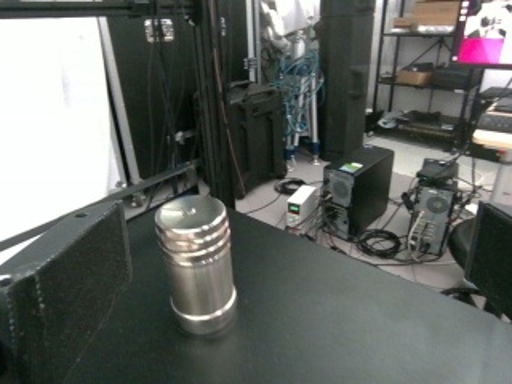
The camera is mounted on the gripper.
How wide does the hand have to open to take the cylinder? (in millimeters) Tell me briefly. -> The physical width of the cylinder comes out to 36 millimeters.
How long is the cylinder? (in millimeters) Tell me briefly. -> The estimate for the length of the cylinder is 91 millimeters.
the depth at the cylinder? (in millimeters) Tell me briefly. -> The cylinder has a depth from the camera of 191 millimeters.
